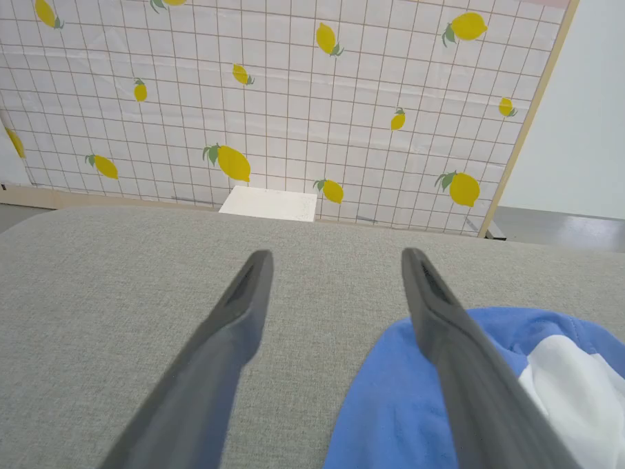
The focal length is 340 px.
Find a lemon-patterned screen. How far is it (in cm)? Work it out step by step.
Pixel: (270, 104)
Edge pixels: (1, 117), (530, 117)
Size in pixels = 530 - 1 = 529 px
Real size ≈ 127.2 cm
Distance from the camera = focal length * real size / size in pixels = 340 * 127.2 / 529 = 81.8 cm
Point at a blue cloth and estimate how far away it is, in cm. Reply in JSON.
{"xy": [387, 421], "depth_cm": 18.3}
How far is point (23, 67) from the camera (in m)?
0.735
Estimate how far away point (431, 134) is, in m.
0.791
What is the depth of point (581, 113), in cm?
92.8
